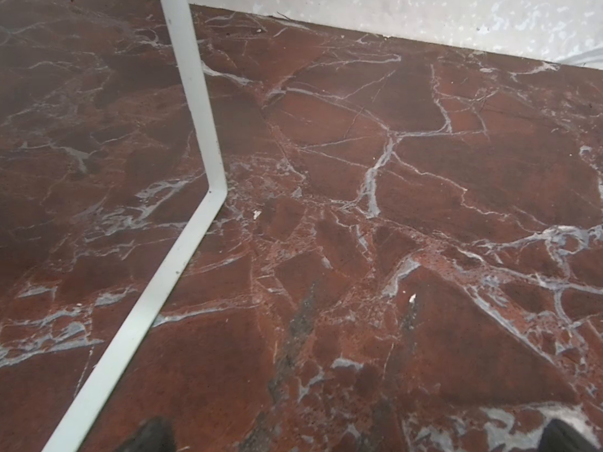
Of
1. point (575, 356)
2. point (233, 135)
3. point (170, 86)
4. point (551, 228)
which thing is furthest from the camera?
point (170, 86)

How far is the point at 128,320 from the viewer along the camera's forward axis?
0.617 feet

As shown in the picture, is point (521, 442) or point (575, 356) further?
point (575, 356)

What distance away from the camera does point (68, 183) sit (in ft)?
0.798

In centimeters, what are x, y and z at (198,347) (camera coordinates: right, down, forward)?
(-4.6, 5.3, 18.1)

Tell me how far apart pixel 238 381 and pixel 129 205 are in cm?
12.1

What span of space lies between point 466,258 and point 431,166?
0.239ft

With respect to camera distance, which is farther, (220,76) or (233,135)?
(220,76)

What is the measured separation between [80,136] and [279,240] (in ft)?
0.516

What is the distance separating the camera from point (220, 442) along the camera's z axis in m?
0.157

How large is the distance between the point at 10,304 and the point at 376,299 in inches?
6.96

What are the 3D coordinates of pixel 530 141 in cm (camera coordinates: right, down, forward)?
(18.0, -6.2, 26.8)

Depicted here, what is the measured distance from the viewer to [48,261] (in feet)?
0.691

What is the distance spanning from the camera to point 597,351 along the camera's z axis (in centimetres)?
17.2

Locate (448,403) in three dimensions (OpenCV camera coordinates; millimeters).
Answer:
(67, 76, 161)

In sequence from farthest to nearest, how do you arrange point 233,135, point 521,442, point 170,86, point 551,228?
point 170,86 > point 233,135 > point 551,228 > point 521,442

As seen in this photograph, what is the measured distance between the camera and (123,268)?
20.7cm

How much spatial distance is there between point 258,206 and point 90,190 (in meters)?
0.100

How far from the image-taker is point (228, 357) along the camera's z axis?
17.7 centimetres

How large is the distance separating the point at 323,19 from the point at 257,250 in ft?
0.998

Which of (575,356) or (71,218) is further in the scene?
(71,218)

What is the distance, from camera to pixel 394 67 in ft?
1.079

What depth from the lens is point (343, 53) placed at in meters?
0.341
